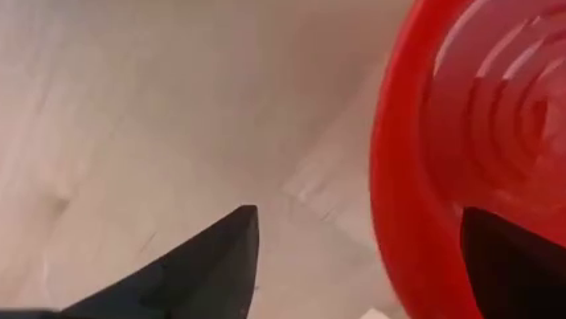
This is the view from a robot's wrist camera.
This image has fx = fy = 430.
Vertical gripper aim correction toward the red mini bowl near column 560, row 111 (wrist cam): Up.
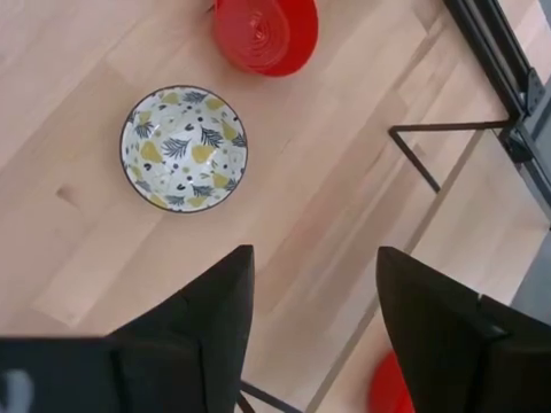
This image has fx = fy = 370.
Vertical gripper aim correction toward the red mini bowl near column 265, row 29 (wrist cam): Up.
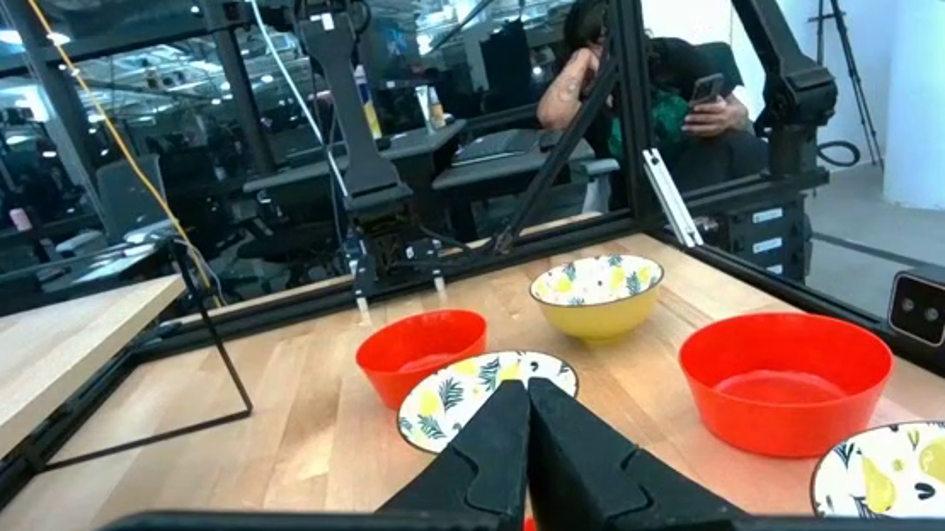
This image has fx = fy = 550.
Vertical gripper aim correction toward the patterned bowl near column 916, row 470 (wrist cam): Down.
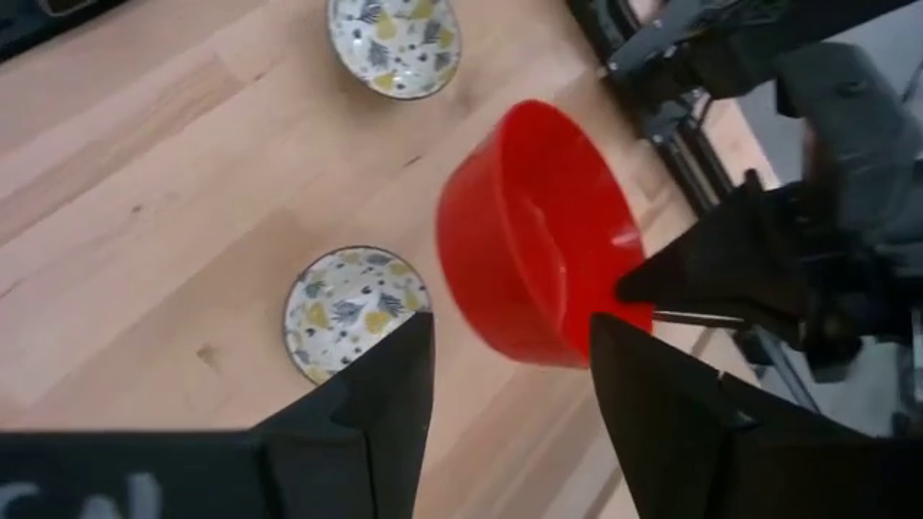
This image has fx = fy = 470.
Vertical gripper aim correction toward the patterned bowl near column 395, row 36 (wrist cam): Up.
